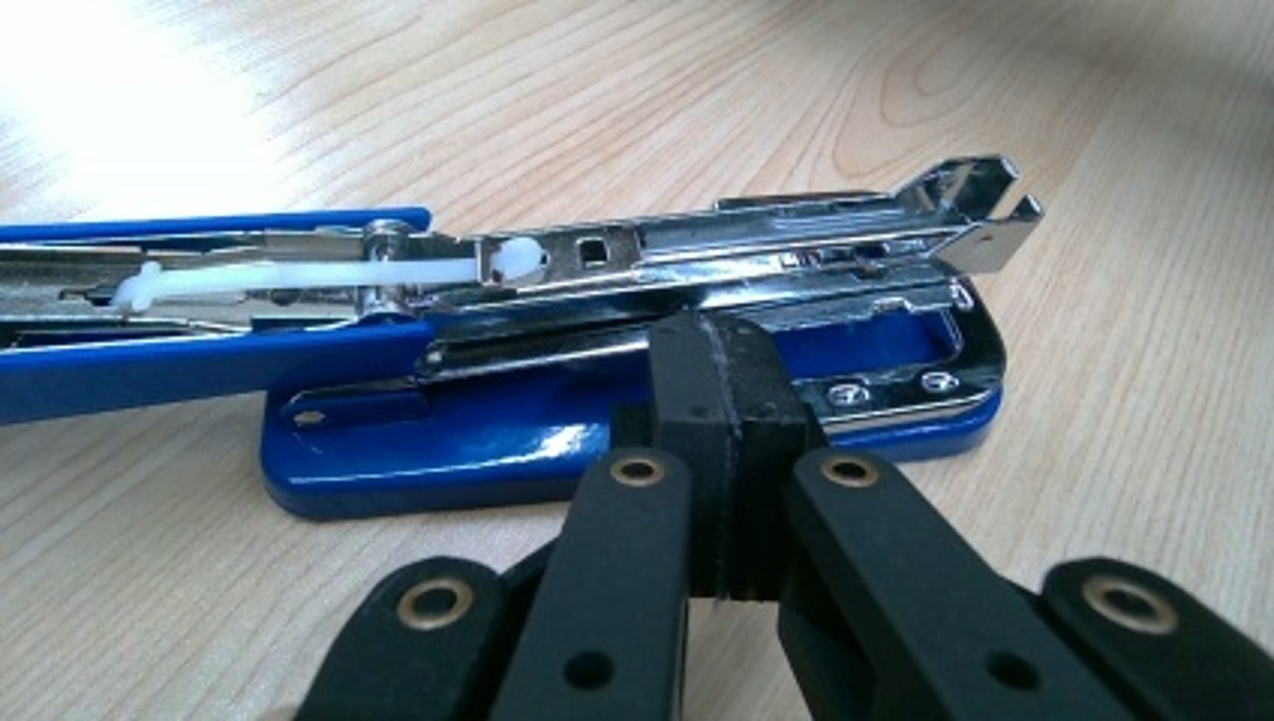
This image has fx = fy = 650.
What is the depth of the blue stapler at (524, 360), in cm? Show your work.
Actual size: about 4.4 cm
Edge pixels: (515, 232), (534, 499)
Size in pixels = sqrt((534 - 515)^2 + (499 - 232)^2) = 268 px
Distance = focal length * actual size / size in pixels = 650 * 4.4 / 268 = 10.7 cm
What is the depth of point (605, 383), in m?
0.110
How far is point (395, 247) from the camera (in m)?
0.100
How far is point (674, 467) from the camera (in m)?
0.070
